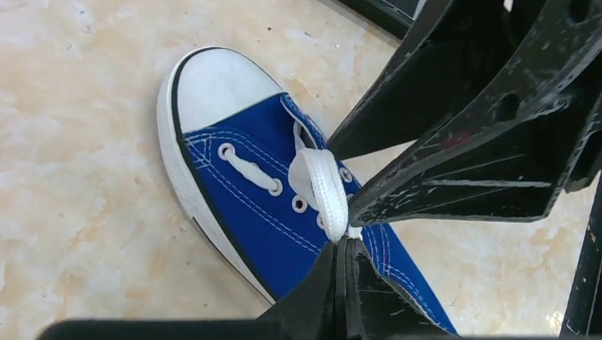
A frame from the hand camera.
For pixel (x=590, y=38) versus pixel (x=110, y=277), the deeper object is pixel (x=110, y=277).
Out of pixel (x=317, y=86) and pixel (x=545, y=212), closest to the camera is pixel (x=545, y=212).
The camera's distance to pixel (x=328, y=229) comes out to fourteen centimetres.
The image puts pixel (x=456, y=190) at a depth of sixteen centimetres.
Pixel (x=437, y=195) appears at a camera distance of seventeen centimetres.
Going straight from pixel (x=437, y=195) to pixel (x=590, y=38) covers eight centimetres.
